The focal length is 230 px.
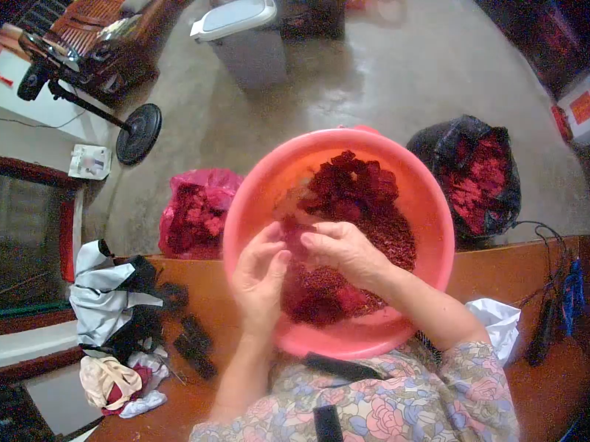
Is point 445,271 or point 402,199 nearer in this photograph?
point 445,271

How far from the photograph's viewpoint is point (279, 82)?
942mm

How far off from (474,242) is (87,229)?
77.42 inches

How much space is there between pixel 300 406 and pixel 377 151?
37.8 centimetres

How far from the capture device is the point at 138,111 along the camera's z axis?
3.230 ft

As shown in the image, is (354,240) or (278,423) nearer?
(278,423)

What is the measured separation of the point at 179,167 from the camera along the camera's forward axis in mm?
989

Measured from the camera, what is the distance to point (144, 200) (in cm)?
99.6

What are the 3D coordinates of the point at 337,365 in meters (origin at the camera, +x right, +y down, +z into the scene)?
(0.062, 0.202, 0.267)

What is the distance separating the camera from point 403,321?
331 mm

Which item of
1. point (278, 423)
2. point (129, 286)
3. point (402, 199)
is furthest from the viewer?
point (129, 286)

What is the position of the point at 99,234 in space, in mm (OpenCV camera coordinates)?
(-1187, 70, 1002)

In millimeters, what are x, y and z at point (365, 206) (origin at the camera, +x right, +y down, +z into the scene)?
(126, -26, 395)

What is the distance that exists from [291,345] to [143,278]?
488mm

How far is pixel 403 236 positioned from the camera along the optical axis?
0.38 meters

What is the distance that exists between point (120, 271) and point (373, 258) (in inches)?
23.60

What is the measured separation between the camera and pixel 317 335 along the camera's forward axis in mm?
316

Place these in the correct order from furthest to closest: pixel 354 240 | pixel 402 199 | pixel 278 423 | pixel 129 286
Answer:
pixel 129 286 > pixel 402 199 > pixel 354 240 > pixel 278 423

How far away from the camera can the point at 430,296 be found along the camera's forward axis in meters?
0.25

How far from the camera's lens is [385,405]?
0.561 ft

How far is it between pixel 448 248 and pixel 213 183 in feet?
2.06

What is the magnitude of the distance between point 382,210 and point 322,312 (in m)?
0.21

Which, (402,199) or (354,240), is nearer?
(354,240)
